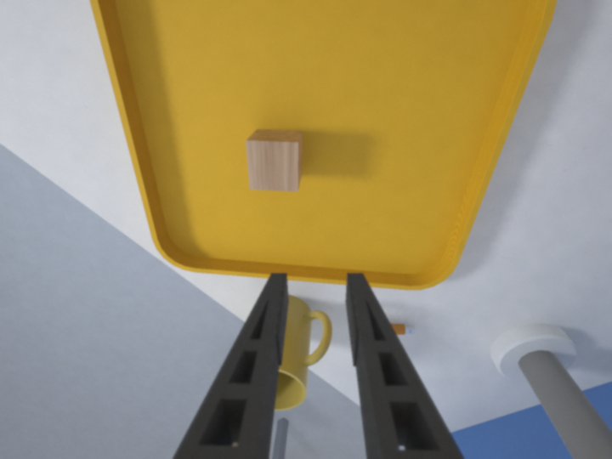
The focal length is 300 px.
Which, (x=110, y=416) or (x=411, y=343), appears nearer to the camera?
(x=411, y=343)

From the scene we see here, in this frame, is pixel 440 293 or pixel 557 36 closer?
pixel 557 36

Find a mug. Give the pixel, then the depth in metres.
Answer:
(297, 352), 0.307 metres

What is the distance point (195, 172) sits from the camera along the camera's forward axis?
0.952 ft

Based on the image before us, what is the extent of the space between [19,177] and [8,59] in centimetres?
134.6

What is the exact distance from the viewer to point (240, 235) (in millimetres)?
323

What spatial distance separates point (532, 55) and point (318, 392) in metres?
1.990

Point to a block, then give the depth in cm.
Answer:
[274, 160], 23.6 cm

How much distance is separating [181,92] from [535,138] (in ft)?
1.001

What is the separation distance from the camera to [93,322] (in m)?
1.660

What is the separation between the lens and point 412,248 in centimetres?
31.6

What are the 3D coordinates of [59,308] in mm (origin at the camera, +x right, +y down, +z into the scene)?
(-1346, 435, 1622)

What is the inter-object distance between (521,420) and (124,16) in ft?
2.228

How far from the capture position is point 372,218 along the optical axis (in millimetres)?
301

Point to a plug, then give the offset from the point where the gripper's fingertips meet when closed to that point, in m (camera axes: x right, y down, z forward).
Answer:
[403, 329], offset (0.117, 0.106, 0.277)

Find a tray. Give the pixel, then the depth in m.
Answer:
(360, 112), 0.251 m

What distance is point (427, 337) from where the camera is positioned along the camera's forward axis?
15.25 inches

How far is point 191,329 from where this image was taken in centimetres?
162.8

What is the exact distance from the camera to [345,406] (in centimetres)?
189.9

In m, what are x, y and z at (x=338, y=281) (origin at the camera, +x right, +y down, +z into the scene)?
(0.035, 0.056, 0.320)
